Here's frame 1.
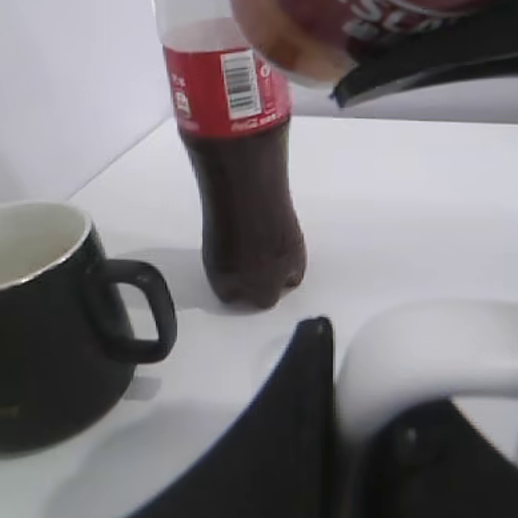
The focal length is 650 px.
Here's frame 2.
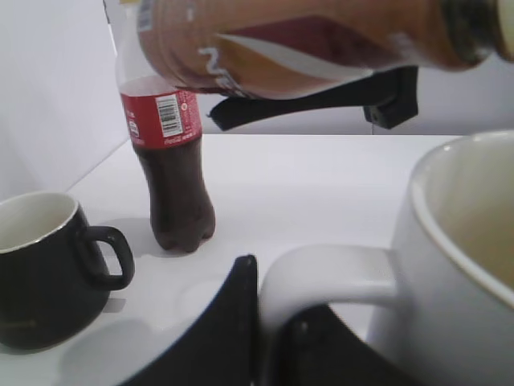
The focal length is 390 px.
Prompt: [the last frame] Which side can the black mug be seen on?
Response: Left

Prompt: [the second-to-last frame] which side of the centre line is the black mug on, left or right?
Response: Left

